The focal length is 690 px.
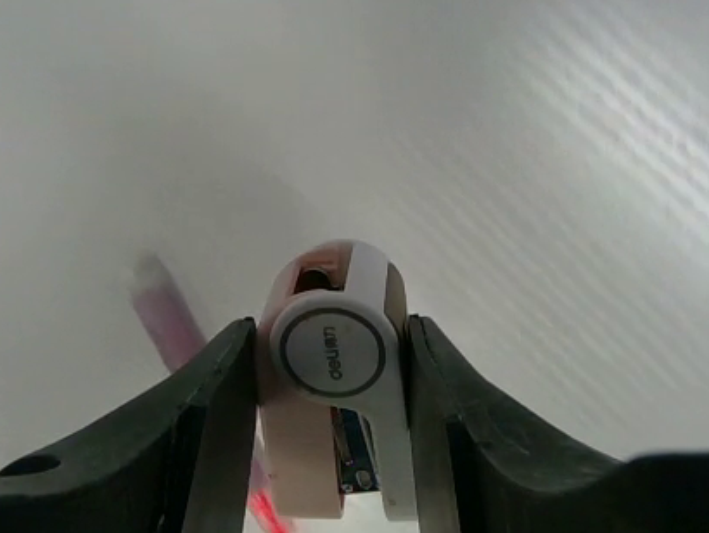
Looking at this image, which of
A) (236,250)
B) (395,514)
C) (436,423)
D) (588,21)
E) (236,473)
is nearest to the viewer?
(436,423)

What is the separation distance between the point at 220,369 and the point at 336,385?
30 mm

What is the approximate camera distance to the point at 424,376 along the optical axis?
0.363 ft

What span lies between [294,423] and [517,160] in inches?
4.22

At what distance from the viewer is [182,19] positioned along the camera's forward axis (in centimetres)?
20.2

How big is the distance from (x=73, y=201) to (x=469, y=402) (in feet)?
0.548

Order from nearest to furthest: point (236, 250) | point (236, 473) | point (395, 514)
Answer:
point (236, 473), point (395, 514), point (236, 250)

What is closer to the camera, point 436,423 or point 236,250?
point 436,423

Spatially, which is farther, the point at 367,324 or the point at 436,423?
the point at 367,324

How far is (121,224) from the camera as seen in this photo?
0.718 feet

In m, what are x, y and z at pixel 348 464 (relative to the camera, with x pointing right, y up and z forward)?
(-0.001, -0.042, 0.148)

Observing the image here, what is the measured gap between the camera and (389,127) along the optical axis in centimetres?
20.4

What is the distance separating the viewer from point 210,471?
0.314 ft

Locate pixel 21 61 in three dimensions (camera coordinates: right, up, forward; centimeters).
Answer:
(-10.4, 6.4, 21.0)

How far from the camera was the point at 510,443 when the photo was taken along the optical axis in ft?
0.266

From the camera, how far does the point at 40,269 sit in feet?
0.738

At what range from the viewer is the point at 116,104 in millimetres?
210

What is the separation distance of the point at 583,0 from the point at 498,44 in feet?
0.086

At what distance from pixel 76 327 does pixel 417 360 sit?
0.150 m

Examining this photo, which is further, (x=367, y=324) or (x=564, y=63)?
(x=564, y=63)

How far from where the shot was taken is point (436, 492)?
0.309 ft

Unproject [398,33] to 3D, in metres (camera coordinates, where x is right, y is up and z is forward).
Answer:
(0.013, 0.068, 0.198)

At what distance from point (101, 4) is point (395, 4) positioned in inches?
3.50
